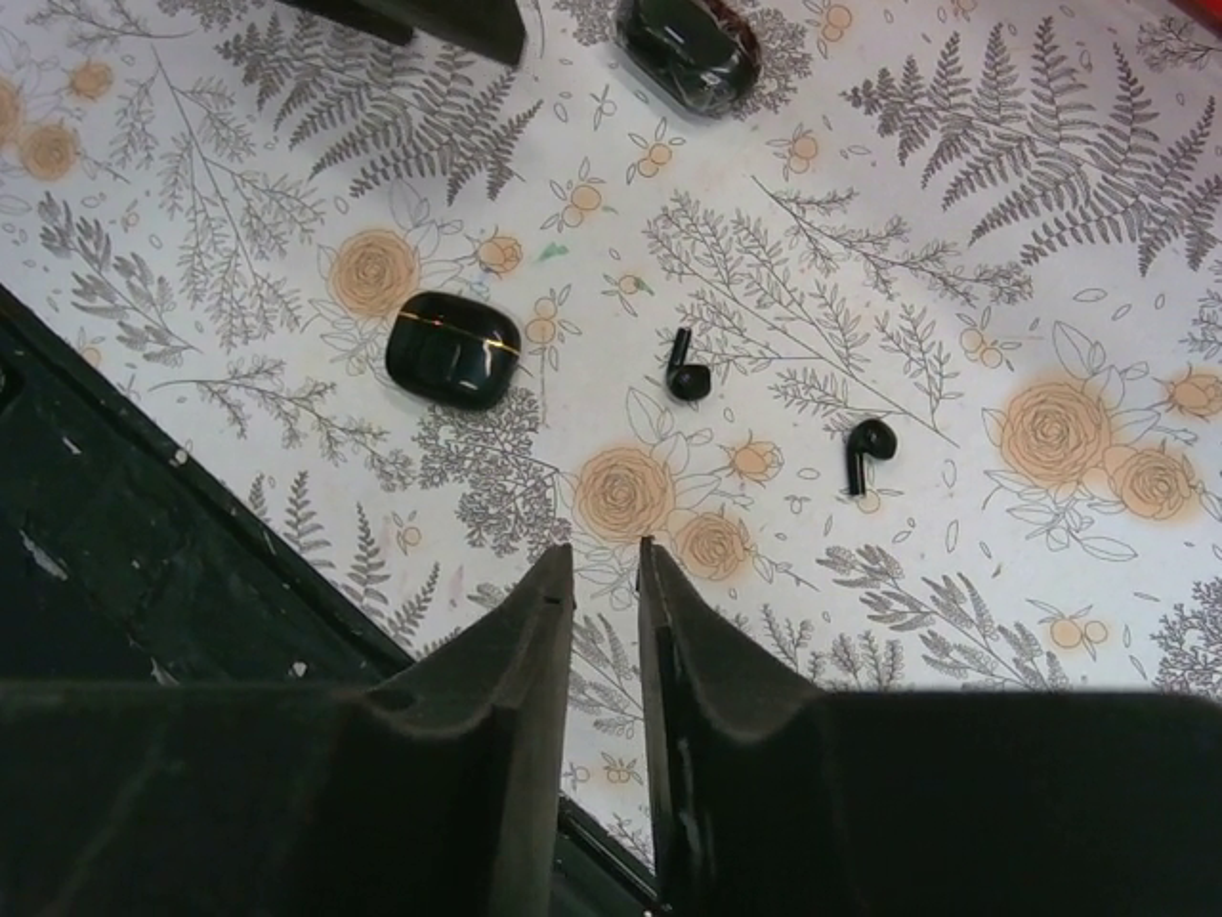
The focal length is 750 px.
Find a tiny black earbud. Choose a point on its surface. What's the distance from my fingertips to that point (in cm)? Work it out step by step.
Where the fingertips would meet: pixel (604, 563), depth ≈ 14.9 cm
Tiny black earbud: pixel (690, 381), depth ≈ 30.0 cm
Ahead = object depth - fingertip depth = 30.0 - 14.9 = 15.1 cm
Right of the fingertips ≈ 3.3 cm
Down from the fingertips ≈ -5.3 cm
Total distance = √(ahead² + right² + down²) = √(15.1² + 3.3² + (-5.3)²) = 16.3 cm
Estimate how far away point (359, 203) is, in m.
0.332
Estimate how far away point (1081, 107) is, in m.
0.303
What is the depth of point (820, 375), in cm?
30.5
